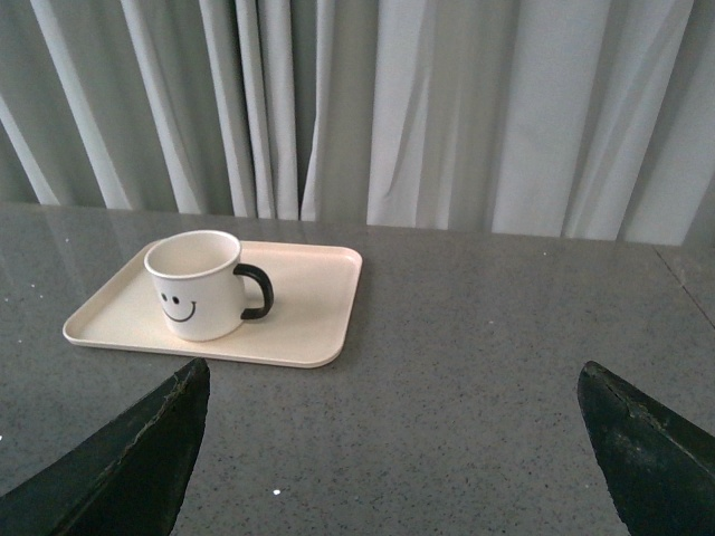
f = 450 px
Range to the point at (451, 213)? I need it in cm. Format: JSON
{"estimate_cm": 66.2}
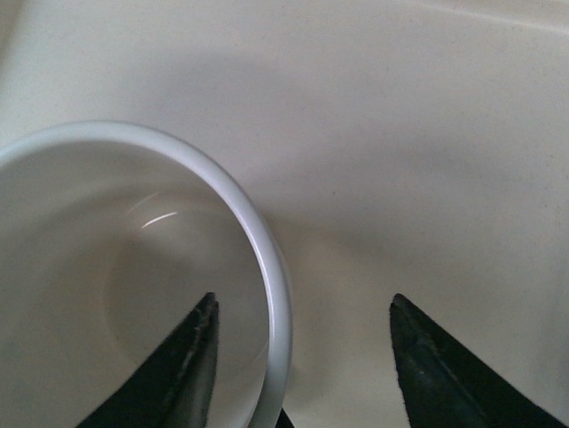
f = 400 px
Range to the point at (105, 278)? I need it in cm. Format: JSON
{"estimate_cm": 16.9}
